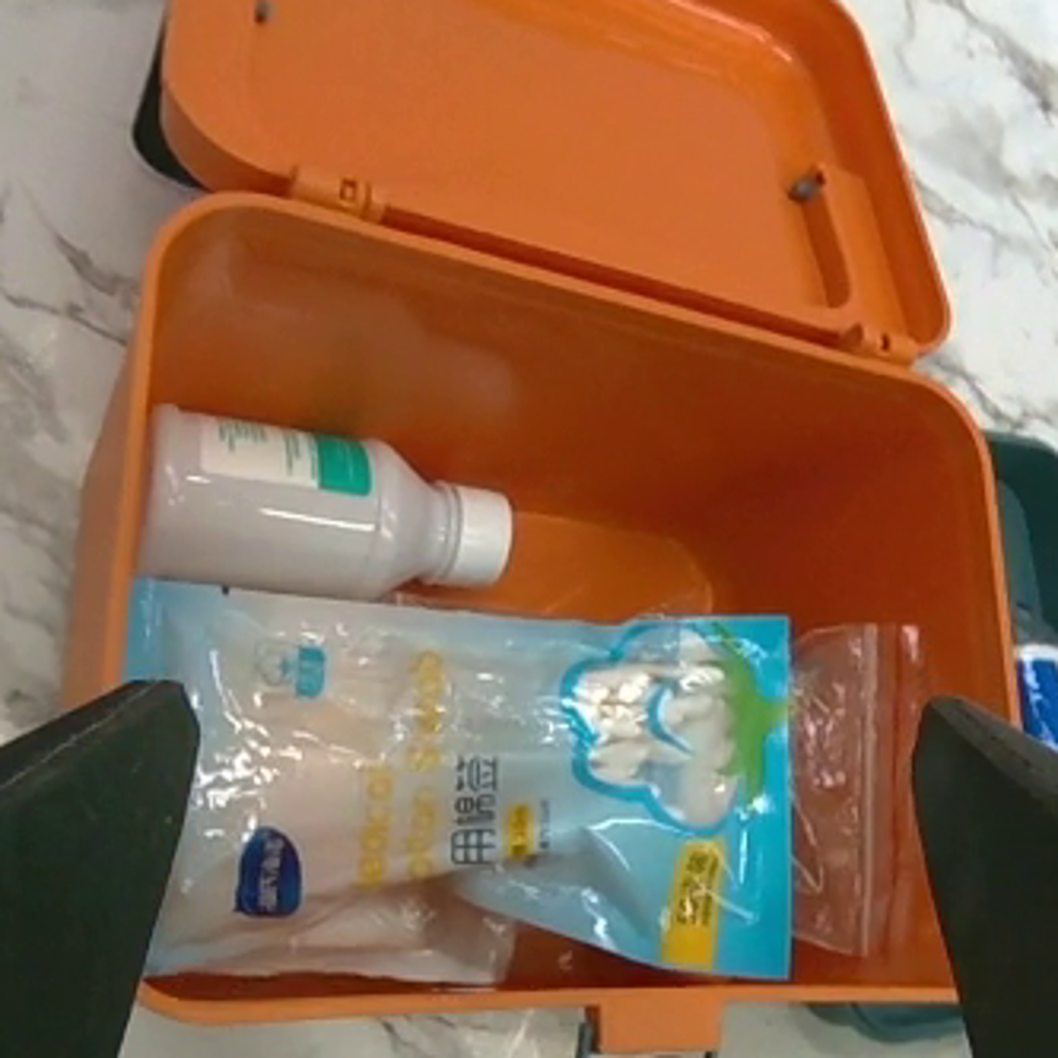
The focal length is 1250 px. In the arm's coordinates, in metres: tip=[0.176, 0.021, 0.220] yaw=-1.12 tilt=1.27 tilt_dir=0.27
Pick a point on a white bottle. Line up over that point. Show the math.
White bottle: at (278, 509)
Going straight down, the gripper lands at: (227, 865)
Gap right in the image: about 0.004 m
Gap up in the image: about 0.089 m
Image right, in the arm's axes = (cos(yaw), sin(yaw)) = (cos(-1.12), sin(-1.12)) = (0.436, -0.900)
Image up, in the arm's axes = (-sin(yaw), cos(yaw)) = (0.900, 0.436)
Move = gap right * image right + gap up * image up = 0.004 * (0.436, -0.900) + 0.089 * (0.900, 0.436) = (0.082, 0.035) m
Target = tip + move = (0.176, 0.021) + (0.082, 0.035) = (0.258, 0.056) m
Length of the move = sqrt(0.082^2 + 0.035^2) = 0.089 m
Already lined up (within 0.02 m)? 0.089 >= 0.02, so no
